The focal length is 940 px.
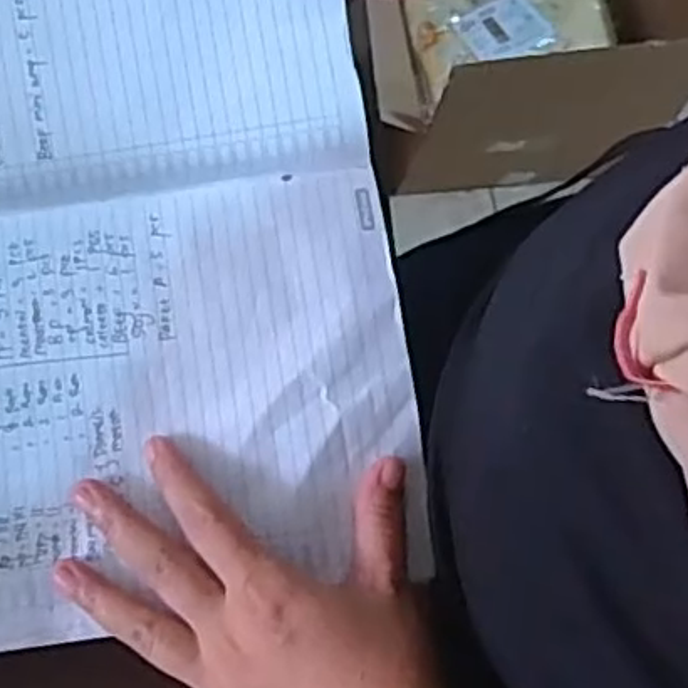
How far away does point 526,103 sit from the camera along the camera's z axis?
1.063m

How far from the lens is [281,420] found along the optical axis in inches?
15.38

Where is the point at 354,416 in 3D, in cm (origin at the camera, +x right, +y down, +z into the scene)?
(0.3, 2.9, 39.4)

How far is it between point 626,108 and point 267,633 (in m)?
0.916

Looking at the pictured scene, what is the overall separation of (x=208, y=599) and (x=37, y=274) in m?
0.153

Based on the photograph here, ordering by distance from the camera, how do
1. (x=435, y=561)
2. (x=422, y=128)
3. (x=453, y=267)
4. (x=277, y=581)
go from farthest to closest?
1. (x=422, y=128)
2. (x=453, y=267)
3. (x=435, y=561)
4. (x=277, y=581)

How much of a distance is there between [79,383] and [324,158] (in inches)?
5.68

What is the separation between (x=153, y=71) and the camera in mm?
392

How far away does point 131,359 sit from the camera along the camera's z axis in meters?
0.395

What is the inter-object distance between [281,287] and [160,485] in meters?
0.096

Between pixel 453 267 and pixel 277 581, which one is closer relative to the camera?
pixel 277 581

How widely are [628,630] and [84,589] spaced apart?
0.205m

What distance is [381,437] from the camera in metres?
0.395

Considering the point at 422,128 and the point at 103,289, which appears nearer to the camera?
the point at 103,289

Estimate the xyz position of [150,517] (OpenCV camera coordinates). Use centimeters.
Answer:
(-7.9, 7.0, 38.3)

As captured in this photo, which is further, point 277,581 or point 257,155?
point 257,155

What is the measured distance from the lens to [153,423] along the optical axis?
391 mm

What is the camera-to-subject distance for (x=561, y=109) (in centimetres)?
109.5

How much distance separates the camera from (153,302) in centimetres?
39.9

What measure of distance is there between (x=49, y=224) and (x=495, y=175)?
95.5cm

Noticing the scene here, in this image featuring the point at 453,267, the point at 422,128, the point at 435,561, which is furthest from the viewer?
the point at 422,128

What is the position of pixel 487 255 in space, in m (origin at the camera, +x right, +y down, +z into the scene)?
(0.098, -0.064, 0.679)

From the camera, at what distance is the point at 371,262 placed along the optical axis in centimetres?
40.6
